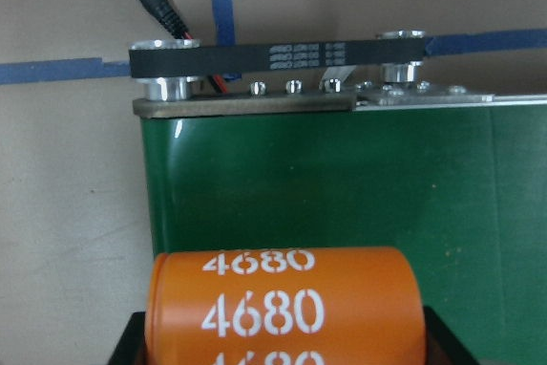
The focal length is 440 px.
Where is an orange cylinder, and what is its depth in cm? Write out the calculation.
Position in the image: (295, 319)
Edge pixels: (146, 319), (423, 319)
Apparent span = 423 - 146 = 277 px
Real span: about 8.1 cm
Distance = focal length * real span / apparent span = 440 * 8.1 / 277 = 12.9 cm
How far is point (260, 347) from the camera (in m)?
0.124
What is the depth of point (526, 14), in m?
0.230
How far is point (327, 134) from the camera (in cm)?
16.5
